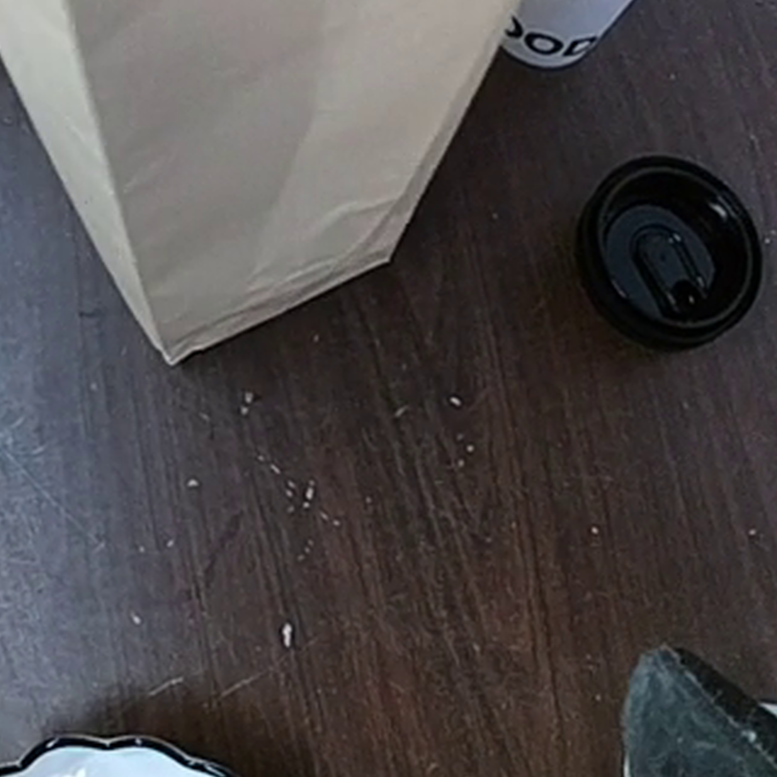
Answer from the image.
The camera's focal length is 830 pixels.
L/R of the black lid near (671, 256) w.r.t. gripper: Right.
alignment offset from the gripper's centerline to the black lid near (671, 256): Right: 6.9 in and down: 1.9 in.
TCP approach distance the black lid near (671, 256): 10.7 in.
